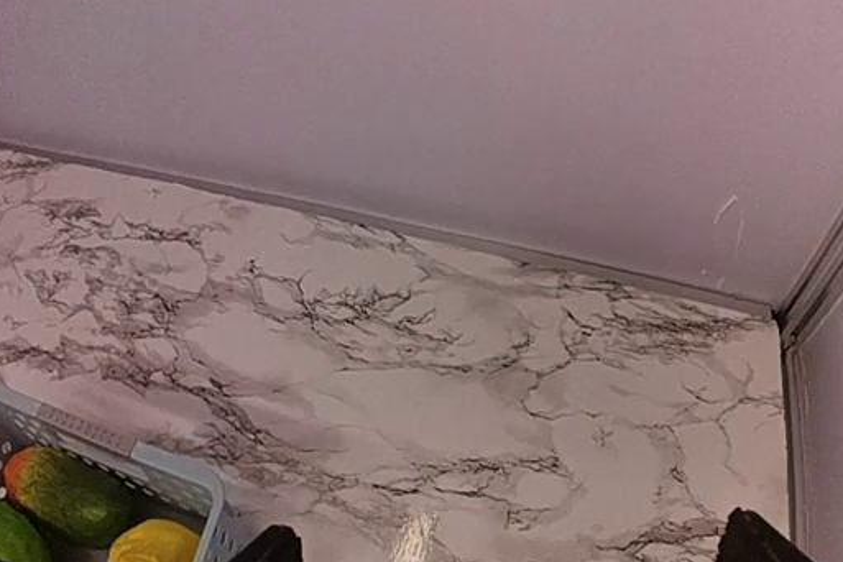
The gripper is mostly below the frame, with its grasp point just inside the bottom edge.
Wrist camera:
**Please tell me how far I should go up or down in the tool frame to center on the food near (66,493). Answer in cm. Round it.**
Down by 14 cm

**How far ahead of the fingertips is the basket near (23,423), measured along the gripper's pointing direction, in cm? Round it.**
14 cm

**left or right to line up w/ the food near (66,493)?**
Left

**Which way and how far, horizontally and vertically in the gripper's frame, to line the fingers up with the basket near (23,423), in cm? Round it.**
Left by 31 cm, down by 12 cm

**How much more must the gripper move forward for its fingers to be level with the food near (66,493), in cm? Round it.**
11 cm

